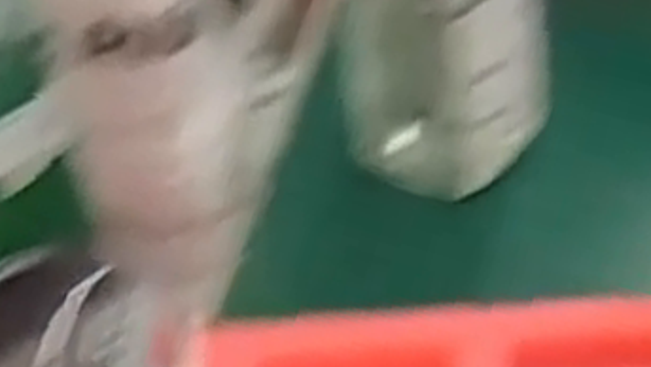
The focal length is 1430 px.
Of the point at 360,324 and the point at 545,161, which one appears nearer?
the point at 360,324

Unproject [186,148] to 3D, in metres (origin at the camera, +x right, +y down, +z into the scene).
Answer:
(-0.048, -0.012, 0.498)

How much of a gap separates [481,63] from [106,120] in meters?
0.135

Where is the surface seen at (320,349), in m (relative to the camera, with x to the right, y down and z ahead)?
(-0.001, 0.052, 0.446)

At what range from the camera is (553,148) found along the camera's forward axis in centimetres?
76.8

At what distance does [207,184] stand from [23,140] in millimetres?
66

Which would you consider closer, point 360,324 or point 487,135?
point 360,324

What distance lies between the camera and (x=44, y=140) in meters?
0.488

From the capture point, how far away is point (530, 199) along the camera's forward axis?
798mm

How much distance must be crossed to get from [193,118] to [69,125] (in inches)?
1.66

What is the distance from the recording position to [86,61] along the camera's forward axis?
46.6 centimetres

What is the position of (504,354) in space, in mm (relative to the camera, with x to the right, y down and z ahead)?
(55, 52, 435)

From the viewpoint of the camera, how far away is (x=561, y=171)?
0.780m

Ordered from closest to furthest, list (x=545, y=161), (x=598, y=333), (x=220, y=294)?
(x=598, y=333) < (x=220, y=294) < (x=545, y=161)

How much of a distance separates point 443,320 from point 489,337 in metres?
0.015

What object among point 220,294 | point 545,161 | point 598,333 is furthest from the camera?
point 545,161

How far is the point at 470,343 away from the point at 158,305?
0.141 meters

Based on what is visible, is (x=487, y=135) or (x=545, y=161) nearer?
(x=487, y=135)

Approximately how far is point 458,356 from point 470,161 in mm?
121

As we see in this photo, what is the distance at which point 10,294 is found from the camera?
0.404m

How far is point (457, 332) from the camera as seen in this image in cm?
44.1

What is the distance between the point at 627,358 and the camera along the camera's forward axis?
1.433ft

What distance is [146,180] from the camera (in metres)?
0.506
